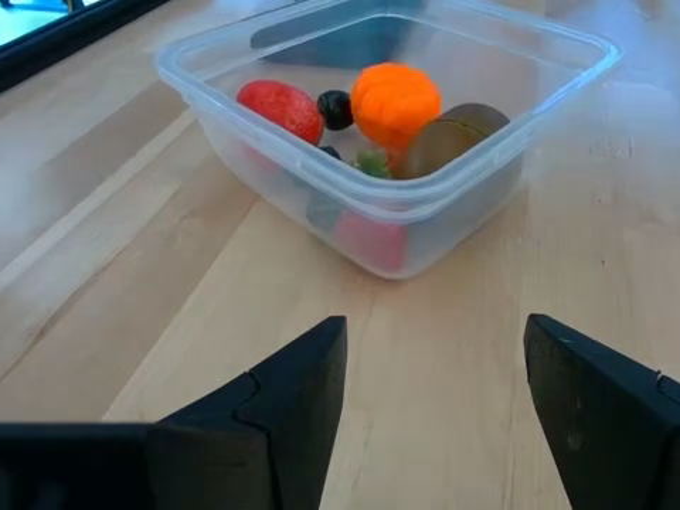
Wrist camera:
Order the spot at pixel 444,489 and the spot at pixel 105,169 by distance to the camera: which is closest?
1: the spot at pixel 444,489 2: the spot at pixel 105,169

1

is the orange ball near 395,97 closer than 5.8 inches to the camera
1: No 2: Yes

1

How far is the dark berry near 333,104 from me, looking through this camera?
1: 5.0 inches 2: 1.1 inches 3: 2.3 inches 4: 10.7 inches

4

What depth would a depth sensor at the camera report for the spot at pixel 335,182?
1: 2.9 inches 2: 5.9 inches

2

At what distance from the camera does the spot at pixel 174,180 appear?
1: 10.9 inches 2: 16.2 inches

1

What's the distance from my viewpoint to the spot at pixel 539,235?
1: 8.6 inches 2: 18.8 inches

1

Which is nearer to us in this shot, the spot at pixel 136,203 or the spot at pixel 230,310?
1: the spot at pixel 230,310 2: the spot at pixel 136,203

1

